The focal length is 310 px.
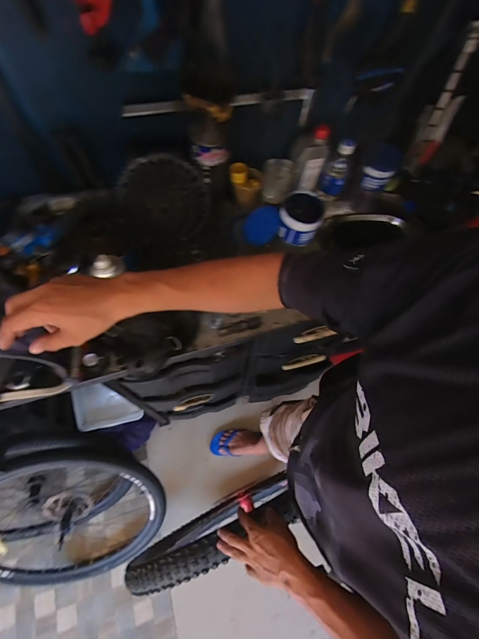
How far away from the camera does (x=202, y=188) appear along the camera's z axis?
683 mm

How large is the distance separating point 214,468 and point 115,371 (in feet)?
2.896

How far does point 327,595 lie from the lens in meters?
0.436

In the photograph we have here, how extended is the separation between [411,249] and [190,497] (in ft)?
4.330

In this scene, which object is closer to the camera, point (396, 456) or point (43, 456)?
point (396, 456)

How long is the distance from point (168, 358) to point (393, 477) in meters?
0.471

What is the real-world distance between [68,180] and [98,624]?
1.471 m

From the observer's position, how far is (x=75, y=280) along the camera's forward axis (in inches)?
15.16

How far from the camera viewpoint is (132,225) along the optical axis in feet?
2.224

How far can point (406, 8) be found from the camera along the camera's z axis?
57.6 cm

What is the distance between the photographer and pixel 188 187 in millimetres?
670

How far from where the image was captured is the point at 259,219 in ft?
2.431

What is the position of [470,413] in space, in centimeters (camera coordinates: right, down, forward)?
(14.1, 5.7, 18.6)

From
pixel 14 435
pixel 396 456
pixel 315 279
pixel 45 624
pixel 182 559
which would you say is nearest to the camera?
pixel 396 456

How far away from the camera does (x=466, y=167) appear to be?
0.869m

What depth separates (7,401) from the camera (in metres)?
0.494

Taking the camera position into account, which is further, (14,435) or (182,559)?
(14,435)

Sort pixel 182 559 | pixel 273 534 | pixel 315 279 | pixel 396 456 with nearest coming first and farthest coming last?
pixel 396 456 → pixel 315 279 → pixel 273 534 → pixel 182 559

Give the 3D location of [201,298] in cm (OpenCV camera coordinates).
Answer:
(-5.1, -2.9, 41.6)

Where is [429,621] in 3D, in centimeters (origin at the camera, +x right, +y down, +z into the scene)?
(12.9, 20.5, 20.8)

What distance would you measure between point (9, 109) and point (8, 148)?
0.076 metres

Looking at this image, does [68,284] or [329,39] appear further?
[329,39]

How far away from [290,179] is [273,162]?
2.48 inches
